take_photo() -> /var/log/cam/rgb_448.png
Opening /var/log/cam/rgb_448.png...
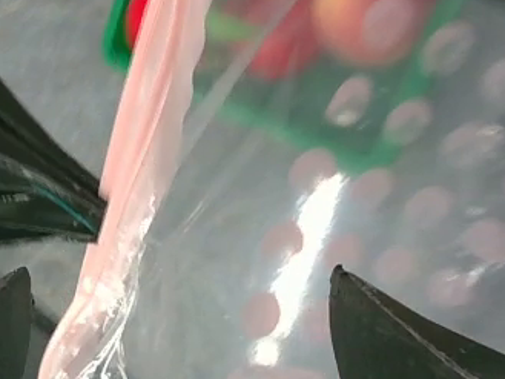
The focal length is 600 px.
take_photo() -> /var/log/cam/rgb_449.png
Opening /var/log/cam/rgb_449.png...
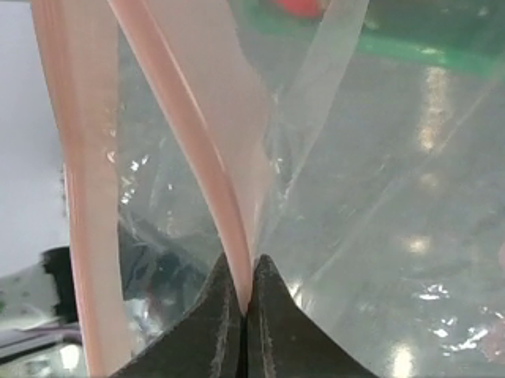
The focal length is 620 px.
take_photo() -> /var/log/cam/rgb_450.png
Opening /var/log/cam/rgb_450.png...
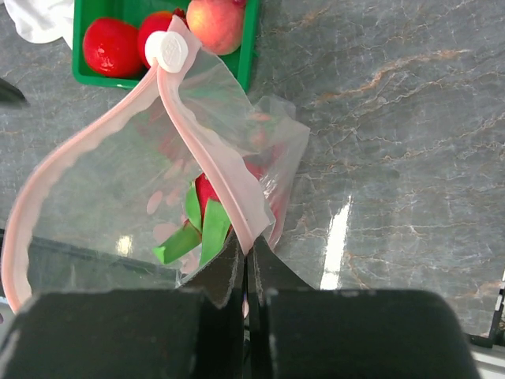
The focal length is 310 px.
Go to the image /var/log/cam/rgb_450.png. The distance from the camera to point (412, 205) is 38.1cm.
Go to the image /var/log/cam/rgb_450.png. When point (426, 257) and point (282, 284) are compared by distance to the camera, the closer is point (282, 284).
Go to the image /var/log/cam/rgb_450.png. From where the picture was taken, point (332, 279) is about 41.9cm away.
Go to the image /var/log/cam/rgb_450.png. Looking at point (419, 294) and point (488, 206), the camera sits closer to point (419, 294).
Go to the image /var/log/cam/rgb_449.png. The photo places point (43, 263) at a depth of 68.1cm.
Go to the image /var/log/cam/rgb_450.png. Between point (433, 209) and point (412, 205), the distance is 2.6cm.
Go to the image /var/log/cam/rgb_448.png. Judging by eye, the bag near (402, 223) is 41.5cm from the camera.
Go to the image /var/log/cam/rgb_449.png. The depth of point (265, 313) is 10.2cm.
